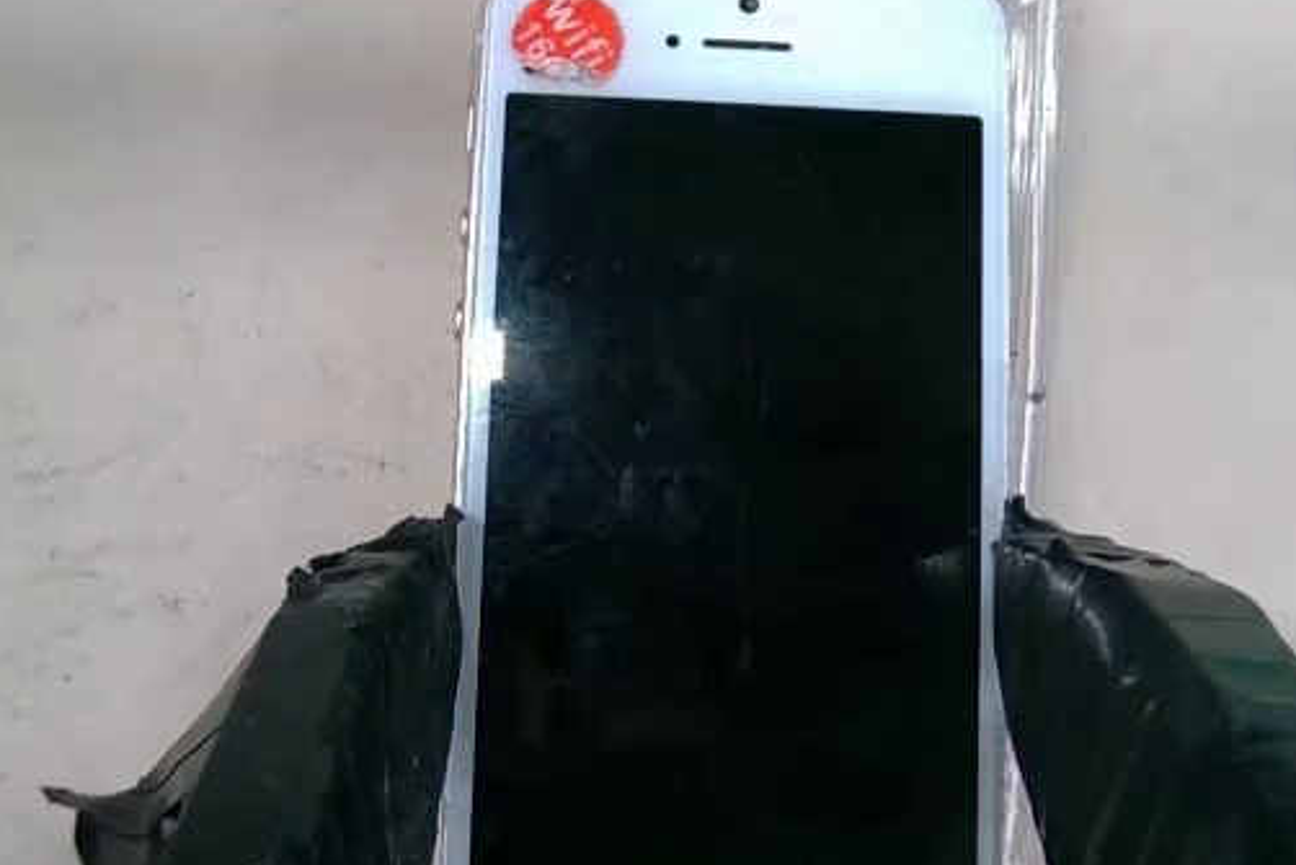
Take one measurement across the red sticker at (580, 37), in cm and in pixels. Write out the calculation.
True size ≈ 1.1 cm
Opposite edges: (512, 37), (623, 37)
Size in the image = 623 - 512 = 111 px
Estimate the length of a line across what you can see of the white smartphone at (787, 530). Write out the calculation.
True size ≈ 5.3 cm
Opposite edges: (463, 527), (995, 532)
Size in the image = √((995 - 463)² + (532 - 527)²) = 532 px
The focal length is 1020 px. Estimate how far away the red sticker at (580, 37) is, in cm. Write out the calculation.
Depth = focal length × true size / size in the image = 1020 × 1.1 / 111 = 10.1 cm
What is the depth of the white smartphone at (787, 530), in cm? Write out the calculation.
Depth = focal length × true size / size in the image = 1020 × 5.3 / 532 = 10.2 cm
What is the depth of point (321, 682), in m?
0.067
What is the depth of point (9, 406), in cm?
10.3
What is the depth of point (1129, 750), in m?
0.072
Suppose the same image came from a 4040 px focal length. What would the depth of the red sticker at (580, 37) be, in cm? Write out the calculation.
Depth = focal length × true size / size in the image = 4040 × 1.1 / 111 = 40.0 cm
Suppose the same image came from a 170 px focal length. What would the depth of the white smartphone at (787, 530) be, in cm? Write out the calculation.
Depth = focal length × true size / size in the image = 170 × 5.3 / 532 = 1.7 cm
